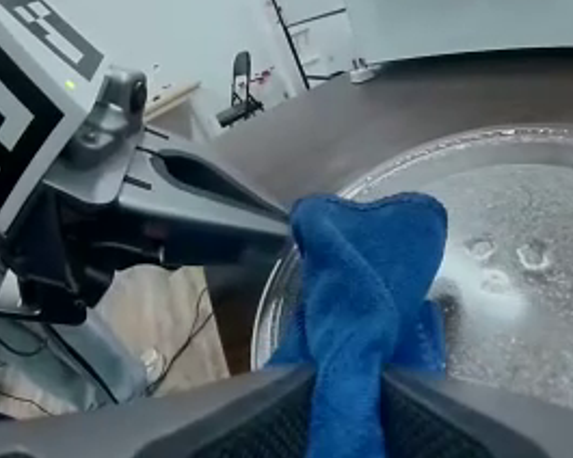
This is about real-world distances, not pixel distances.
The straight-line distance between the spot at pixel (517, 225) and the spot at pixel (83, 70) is 21.6 cm.
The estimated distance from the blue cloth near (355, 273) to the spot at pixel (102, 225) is 11.9 cm.
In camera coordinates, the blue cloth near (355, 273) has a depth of 11.2 cm.
